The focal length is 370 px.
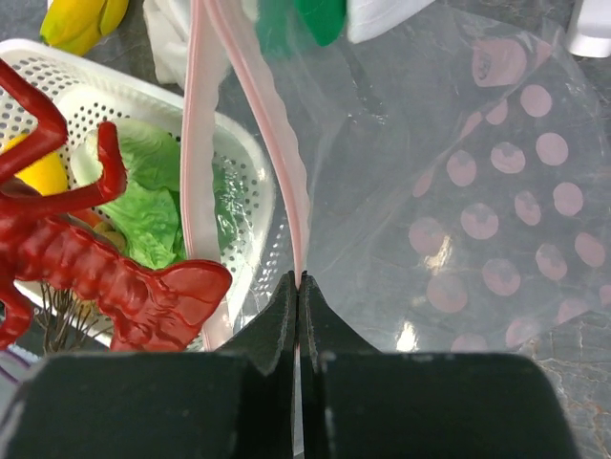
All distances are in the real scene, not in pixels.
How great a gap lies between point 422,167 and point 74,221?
0.936ft

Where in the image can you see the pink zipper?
[198, 143]

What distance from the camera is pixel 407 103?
1.141ft

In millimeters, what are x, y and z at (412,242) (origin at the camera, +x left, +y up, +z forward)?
(-104, -11, 357)

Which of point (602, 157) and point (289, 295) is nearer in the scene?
point (289, 295)

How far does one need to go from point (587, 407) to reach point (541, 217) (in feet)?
0.571

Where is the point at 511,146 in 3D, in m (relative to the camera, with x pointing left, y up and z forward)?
(-0.183, 0.074, 0.327)

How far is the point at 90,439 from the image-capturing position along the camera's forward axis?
1.18 inches

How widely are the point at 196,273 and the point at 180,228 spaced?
15.6 cm

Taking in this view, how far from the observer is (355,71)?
357 millimetres

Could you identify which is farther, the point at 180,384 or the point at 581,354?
the point at 581,354

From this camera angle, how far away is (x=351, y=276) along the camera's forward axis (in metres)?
0.376

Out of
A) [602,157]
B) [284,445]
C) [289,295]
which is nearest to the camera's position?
[284,445]

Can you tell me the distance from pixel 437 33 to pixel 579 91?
128mm

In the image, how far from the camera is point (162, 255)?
335 mm

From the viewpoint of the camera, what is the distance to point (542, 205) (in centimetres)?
32.5

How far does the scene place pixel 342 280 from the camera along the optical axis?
1.242ft

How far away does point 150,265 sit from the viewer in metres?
0.349
